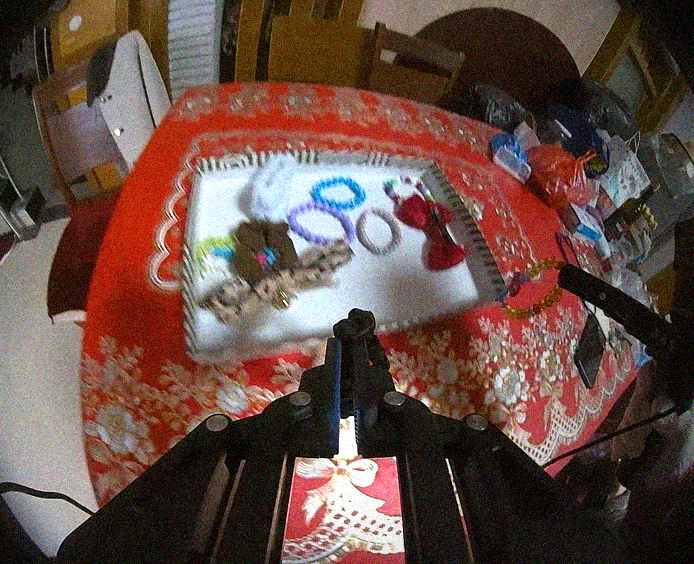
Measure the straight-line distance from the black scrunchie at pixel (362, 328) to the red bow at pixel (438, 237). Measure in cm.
roughly 23.0 centimetres
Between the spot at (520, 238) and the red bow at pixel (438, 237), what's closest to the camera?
Looks like the red bow at pixel (438, 237).
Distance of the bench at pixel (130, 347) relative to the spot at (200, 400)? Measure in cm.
Around 8.6 centimetres, point to point.
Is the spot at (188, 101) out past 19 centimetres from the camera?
yep
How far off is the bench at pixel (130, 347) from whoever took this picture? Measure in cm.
Its depth is about 18.4 centimetres.
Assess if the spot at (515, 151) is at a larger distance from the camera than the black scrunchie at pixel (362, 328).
yep
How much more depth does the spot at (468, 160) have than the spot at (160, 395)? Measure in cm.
Just about 29.8 centimetres.
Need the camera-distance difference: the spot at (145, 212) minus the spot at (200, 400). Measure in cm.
by 6.4 centimetres
